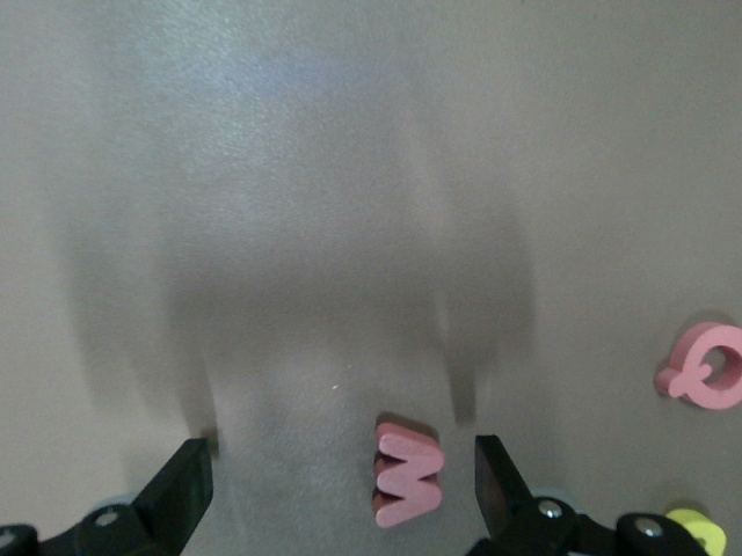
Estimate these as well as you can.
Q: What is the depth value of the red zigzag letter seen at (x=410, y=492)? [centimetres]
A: 15.8
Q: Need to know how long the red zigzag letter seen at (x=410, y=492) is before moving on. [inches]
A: 1.3
